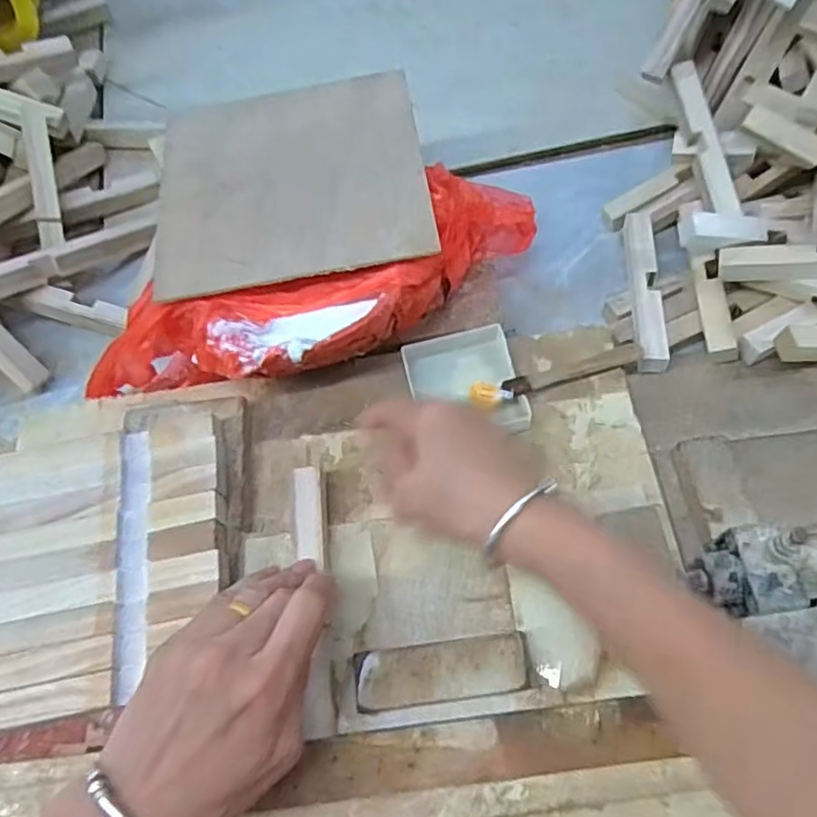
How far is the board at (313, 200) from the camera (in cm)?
43.4
